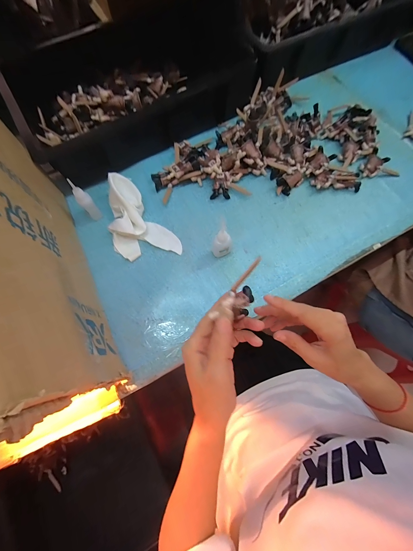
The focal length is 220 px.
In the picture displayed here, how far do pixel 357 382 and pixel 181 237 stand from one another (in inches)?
12.65

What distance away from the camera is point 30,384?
5.52 inches

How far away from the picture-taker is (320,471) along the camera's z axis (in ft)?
0.792

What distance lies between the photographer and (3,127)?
288 mm

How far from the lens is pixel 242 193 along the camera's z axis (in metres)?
0.428

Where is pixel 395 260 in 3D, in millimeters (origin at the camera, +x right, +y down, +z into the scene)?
(480, -39, 558)

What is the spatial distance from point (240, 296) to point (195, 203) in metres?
0.251

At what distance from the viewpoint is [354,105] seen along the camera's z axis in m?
0.469

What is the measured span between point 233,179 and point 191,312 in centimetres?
26.8

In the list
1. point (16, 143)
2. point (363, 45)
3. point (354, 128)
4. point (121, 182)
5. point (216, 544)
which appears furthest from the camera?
point (363, 45)

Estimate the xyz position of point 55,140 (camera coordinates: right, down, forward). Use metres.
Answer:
(-0.273, -0.243, 0.398)

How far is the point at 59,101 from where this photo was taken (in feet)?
1.350

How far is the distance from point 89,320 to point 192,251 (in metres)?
0.194

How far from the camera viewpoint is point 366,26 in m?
0.478

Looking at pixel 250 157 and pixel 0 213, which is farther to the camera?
pixel 250 157

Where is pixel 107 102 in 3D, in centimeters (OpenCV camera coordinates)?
(-15.9, -27.8, 35.4)

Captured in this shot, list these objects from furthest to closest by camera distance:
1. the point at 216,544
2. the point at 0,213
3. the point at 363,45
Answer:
1. the point at 363,45
2. the point at 216,544
3. the point at 0,213

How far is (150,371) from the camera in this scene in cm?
33.1

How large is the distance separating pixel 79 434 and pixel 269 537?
0.518 meters

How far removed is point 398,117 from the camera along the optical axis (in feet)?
1.597

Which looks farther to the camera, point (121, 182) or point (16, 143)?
point (121, 182)

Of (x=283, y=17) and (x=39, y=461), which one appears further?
(x=39, y=461)

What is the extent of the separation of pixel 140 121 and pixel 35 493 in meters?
0.892
